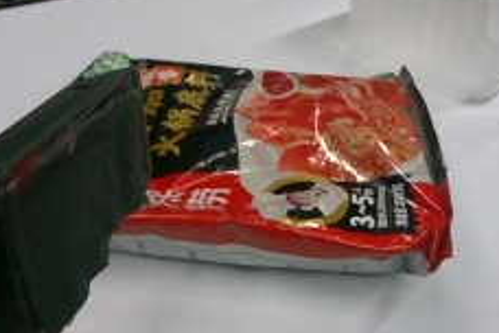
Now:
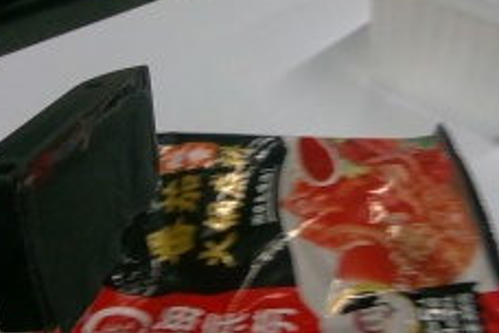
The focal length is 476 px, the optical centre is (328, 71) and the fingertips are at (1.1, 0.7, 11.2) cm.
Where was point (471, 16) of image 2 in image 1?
out of view
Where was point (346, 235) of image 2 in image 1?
[293, 135]
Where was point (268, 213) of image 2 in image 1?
[222, 118]
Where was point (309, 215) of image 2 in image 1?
[260, 119]
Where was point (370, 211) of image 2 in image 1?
[318, 116]
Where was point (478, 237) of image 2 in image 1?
[423, 149]
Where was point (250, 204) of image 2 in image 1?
[208, 112]
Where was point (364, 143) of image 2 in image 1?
[326, 77]
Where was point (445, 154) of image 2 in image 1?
[404, 89]
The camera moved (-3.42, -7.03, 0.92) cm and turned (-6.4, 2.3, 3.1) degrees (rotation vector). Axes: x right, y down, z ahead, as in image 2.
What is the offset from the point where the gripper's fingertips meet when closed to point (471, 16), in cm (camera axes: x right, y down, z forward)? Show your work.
Same point in image 1: out of view, so can't triangulate
Depth: about 29.1 cm
Right of the camera = (x - centre x) * depth / focal length = (471 - 328) * 29.1 / 476 = 8.7 cm
Down from the camera = (y - centre y) * depth / focal length = (16 - 71) * 29.1 / 476 = -3.4 cm
From the fingertips = (right, down, depth) - fingertips = (8.7, -3.4, 29.1) - (1.1, 0.7, 11.2) = (7.6, -4.1, 17.9) cm
Between the fingers? no
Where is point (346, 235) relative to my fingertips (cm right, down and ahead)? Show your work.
Same point in image 1: (293, 135)
Lens distortion: small
With the camera's turn undone = (293, 135) rotated by (6.4, -2.3, -3.1) degrees = (276, 84)
Shift in y = 84 - 235 = -151 px
Pixels from centre = 84 - 71 = 13 px
Depth = (focal length * move down - pixels from centre * move ahead) / shift = (476 * (-7.03) - 13 * 0.92) / (-151) = (-3346.28 - 11.96) / (-151) = -3358.24 / (-151) = 22.2 cm
Right of the camera = (x - centre x) * depth / focal length = (346 - 328) * 22.2 / 476 = 0.8 cm
Down from the camera = (y - centre y) * depth / focal length = (235 - 71) * 22.2 / 476 = 7.6 cm
From the fingertips = (right, down, depth) - fingertips = (0.8, 7.6, 22.2) - (1.1, 0.7, 11.2) = (-0.3, 6.9, 11.0) cm
Between the fingers? no
